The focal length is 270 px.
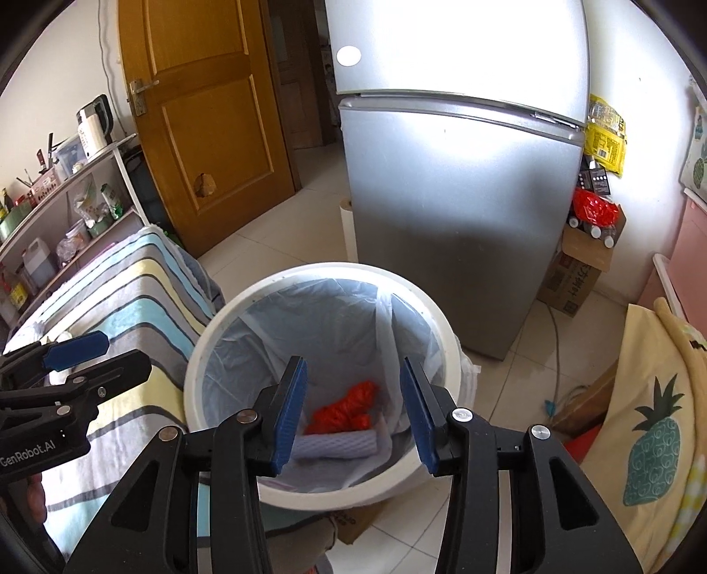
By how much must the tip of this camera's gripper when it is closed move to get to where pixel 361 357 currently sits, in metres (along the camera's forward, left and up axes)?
(0.221, -0.012, -0.043)

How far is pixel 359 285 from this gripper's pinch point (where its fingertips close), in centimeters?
17.3

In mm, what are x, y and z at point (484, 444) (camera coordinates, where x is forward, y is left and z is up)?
(61, -37, -41)

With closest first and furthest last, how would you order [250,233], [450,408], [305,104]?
[450,408], [250,233], [305,104]

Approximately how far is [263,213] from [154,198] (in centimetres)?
65.3

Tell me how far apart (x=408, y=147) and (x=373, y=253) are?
31.6cm

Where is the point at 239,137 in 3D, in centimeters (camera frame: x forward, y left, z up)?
(114.0, 57.5, 82.2)

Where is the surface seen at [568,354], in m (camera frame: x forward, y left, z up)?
(0.630, -0.669, -0.179)

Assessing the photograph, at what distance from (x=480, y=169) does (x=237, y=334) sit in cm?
43.6

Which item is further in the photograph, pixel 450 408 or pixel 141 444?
pixel 141 444

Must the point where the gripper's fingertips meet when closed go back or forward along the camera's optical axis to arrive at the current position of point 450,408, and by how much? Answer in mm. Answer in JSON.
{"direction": "back", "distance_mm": 47}

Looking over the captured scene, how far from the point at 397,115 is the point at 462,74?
0.15 meters

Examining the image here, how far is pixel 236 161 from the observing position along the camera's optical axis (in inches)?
47.00

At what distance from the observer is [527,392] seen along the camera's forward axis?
58.3cm

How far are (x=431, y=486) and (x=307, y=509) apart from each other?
488 millimetres

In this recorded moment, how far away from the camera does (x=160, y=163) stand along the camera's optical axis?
2.876ft

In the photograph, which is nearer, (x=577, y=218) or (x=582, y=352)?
(x=577, y=218)

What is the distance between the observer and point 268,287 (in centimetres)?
29.0

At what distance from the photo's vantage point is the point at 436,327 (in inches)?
8.74

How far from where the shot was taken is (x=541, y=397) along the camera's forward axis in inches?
22.13

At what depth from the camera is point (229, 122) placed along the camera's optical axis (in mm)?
1053

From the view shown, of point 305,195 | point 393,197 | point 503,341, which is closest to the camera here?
point 393,197

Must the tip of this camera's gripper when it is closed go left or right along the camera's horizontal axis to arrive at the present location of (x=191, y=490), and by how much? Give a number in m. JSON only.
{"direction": "left", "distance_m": 0.048}

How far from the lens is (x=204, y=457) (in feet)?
0.20

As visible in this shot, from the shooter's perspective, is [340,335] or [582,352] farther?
[582,352]

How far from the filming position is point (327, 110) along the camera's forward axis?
2393mm

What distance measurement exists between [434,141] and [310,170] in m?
1.76
